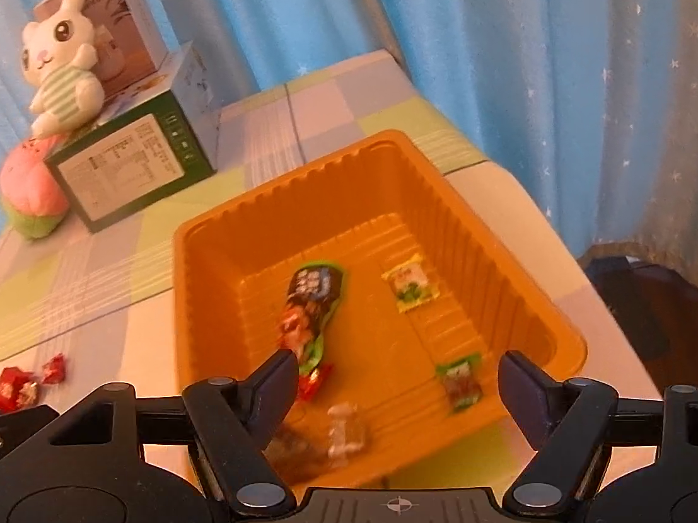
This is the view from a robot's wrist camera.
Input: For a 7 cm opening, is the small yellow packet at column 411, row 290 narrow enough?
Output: Yes
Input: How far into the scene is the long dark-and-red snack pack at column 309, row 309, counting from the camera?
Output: 32.5 cm
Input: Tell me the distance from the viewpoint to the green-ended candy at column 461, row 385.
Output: 26.8 cm
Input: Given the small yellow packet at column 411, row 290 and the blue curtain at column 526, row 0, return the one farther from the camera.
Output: The blue curtain
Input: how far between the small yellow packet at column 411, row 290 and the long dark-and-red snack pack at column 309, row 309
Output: 7.3 cm
